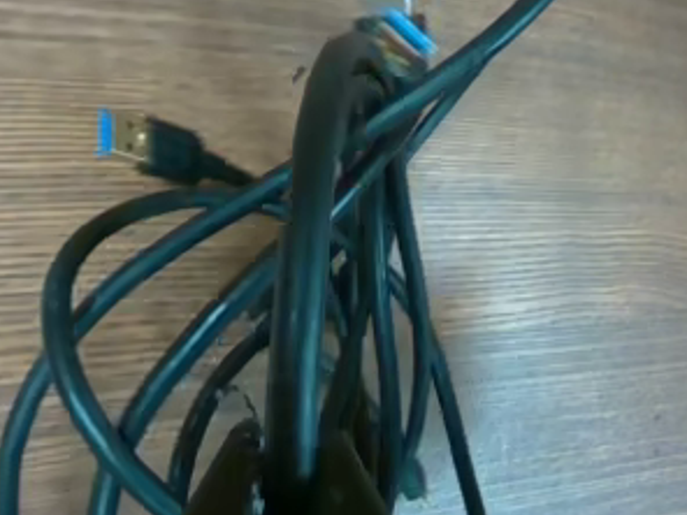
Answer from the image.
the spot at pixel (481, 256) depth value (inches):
12
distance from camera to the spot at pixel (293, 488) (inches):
3
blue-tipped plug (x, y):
(133, 138)
